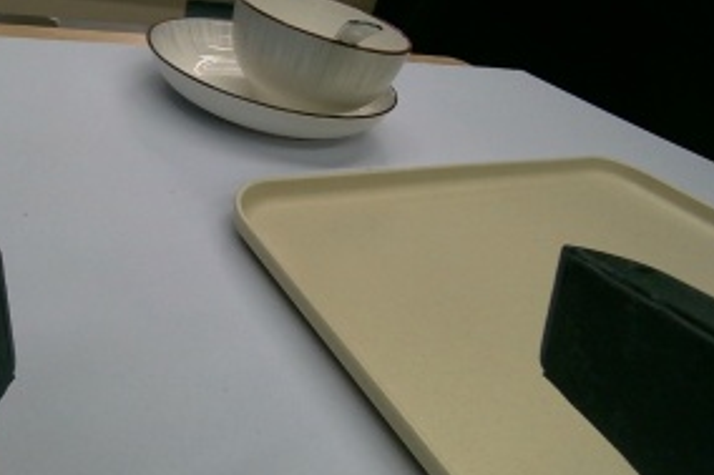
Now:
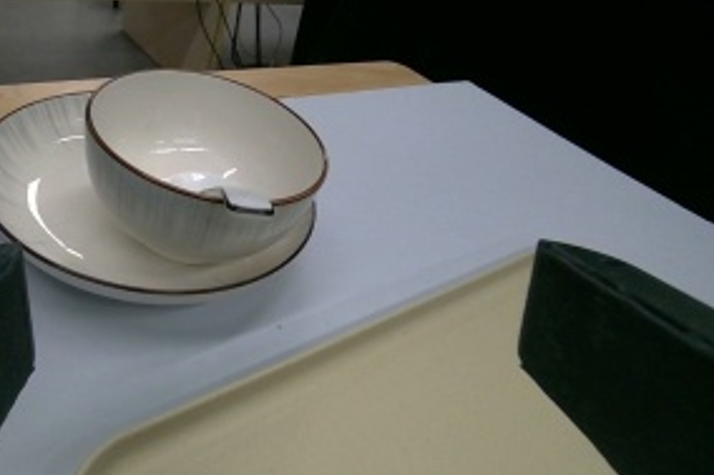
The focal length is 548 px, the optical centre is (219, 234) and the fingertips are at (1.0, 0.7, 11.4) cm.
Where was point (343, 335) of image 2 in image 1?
[419, 168]
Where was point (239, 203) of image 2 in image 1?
[352, 44]
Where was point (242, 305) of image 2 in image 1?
[339, 155]
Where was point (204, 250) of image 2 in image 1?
[320, 89]
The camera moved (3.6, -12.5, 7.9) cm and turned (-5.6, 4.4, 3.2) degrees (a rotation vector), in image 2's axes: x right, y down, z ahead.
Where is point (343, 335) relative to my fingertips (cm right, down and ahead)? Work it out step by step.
Same point in image 1: (419, 168)
Lens distortion: small
With the camera's turn undone = (419, 168) rotated by (5.6, -4.4, -3.2) degrees = (370, 105)
Parallax in y = 105 - 335 = -230 px
Pixels from centre = 105 - 234 = -129 px
Depth = (focal length * move down - pixels from centre * move ahead) / parallax = (548 * (-12.5) - (-129) * 7.9) / (-230) = (-6850 - (-1019.1)) / (-230) = -5830.9 / (-230) = 25.4 cm
Right of the camera = (x - centre x) * depth / focal length = (343 - 219) * 25.4 / 548 = 5.7 cm
Down from the camera = (y - centre y) * depth / focal length = (335 - 234) * 25.4 / 548 = 4.7 cm
Offset = (right, down, depth) - fingertips = (5.7, 4.7, 25.4) - (1.0, 0.7, 11.4) = (4.7, 4.0, 14.0) cm
If I closed now, would that point be between the fingertips? no
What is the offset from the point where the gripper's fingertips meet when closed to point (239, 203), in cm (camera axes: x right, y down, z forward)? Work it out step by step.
Same point in image 1: (352, 44)
Lens distortion: small
With the camera's turn undone = (352, 44) rotated by (5.6, -4.4, -3.2) degrees = (300, -21)
Parallax in y = -21 - 203 = -224 px
Pixels from centre = -21 - 234 = -255 px
Depth = (focal length * move down - pixels from centre * move ahead) / parallax = (548 * (-12.5) - (-255) * 7.9) / (-224) = (-6850 - (-2014.5)) / (-224) = -4835.5 / (-224) = 21.6 cm
Right of the camera = (x - centre x) * depth / focal length = (239 - 219) * 21.6 / 548 = 0.8 cm
Down from the camera = (y - centre y) * depth / focal length = (203 - 234) * 21.6 / 548 = -1.2 cm
Offset = (right, down, depth) - fingertips = (0.8, -1.2, 21.6) - (1.0, 0.7, 11.4) = (-0.2, -1.9, 10.2) cm
If I closed now, would that point be between the fingertips? no
